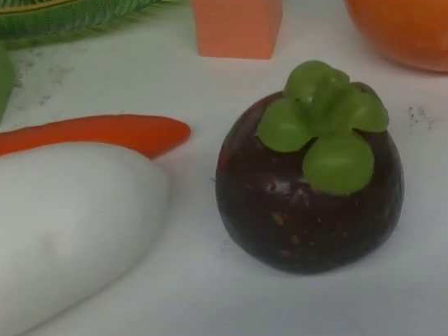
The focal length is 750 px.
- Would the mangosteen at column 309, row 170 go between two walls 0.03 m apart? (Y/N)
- N
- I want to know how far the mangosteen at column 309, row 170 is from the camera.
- 223 mm
